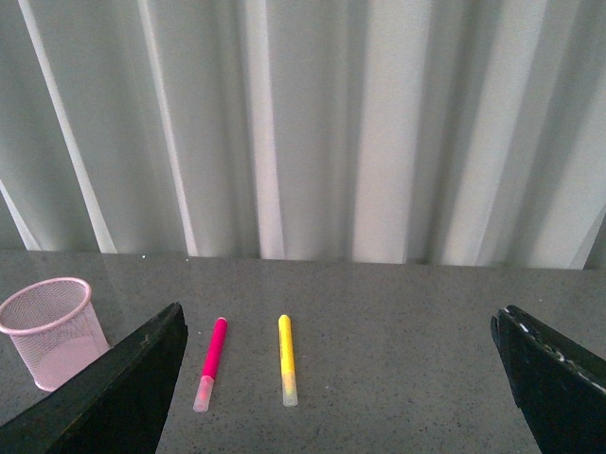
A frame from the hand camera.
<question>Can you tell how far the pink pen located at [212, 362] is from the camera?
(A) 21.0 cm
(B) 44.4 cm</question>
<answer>B</answer>
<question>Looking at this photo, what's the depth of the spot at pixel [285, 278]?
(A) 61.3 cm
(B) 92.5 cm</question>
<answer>A</answer>
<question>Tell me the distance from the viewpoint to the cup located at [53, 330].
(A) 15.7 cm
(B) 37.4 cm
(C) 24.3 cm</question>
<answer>B</answer>
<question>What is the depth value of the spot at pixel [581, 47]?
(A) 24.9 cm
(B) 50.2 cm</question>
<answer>B</answer>
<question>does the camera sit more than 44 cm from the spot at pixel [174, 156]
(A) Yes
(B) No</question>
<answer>A</answer>
